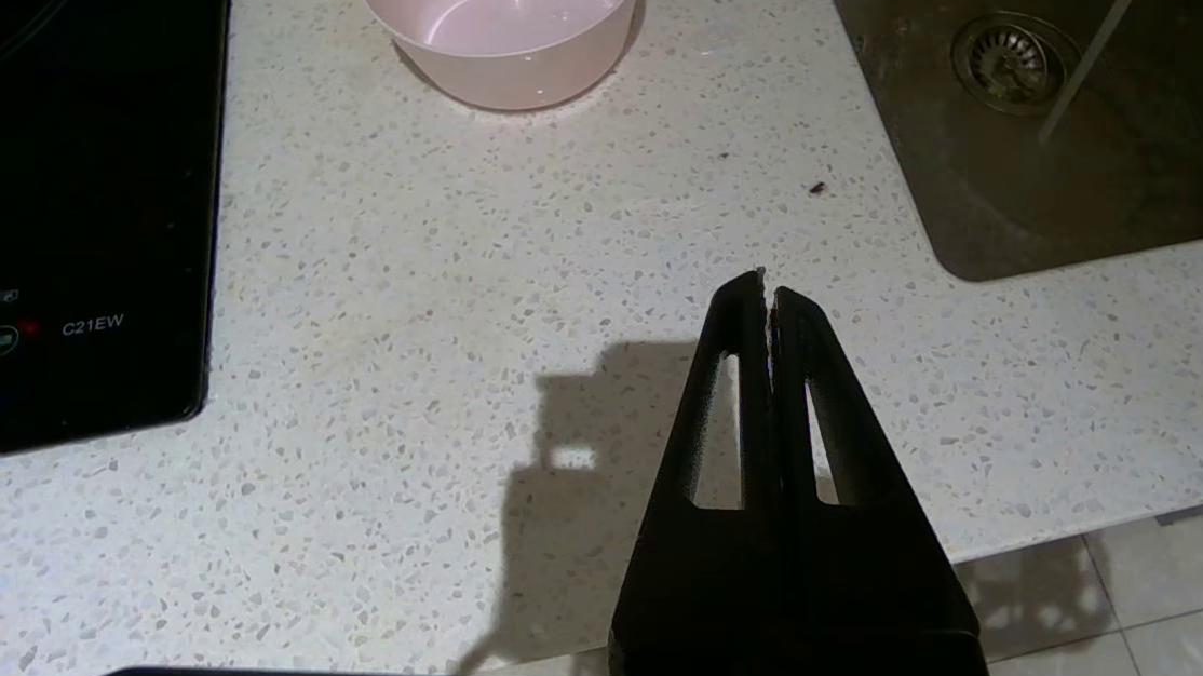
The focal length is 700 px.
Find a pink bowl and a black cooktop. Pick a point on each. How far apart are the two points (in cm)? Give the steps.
Pink bowl: at (503, 12), depth ~ 33.9 cm
Black cooktop: at (97, 178), depth ~ 29.5 cm
Difference in the image plane ~ 18.4 cm
Depth difference = 33.9 - 29.5 = 4.4 cm
Distance = sqrt(difference in the image plane**2 + depth difference**2) = sqrt(18.4**2 + 4.4**2) = 18.9 cm
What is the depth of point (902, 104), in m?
0.592
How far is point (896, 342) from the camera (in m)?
0.275
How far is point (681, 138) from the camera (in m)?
0.312
